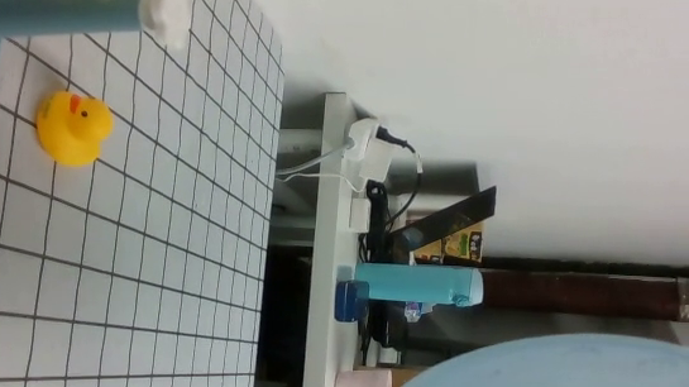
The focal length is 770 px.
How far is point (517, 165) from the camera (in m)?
1.425
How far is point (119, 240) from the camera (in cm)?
57.8
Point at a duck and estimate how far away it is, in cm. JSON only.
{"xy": [75, 124], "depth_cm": 46.3}
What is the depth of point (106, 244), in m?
0.557
